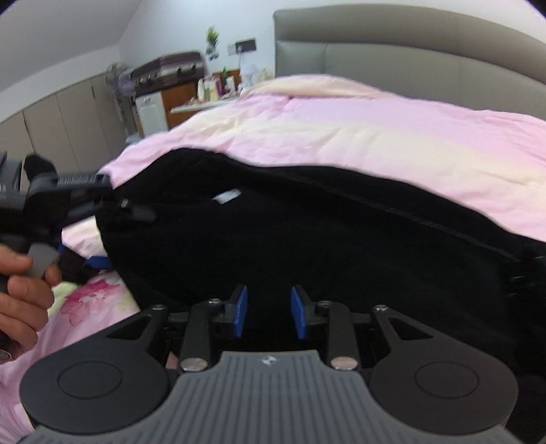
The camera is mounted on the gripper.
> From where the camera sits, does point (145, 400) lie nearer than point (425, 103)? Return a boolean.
True
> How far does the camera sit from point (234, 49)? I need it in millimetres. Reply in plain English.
Depth: 1465 mm.
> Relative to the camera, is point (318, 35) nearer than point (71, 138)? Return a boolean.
True
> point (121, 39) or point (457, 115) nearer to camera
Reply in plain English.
Should be point (457, 115).
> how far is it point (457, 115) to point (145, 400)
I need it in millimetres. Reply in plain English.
My estimate is 850 mm.
